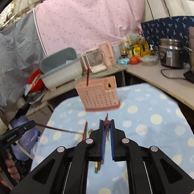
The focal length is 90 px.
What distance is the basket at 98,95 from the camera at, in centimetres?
41.1 centimetres
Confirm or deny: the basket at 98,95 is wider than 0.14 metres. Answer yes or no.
Yes
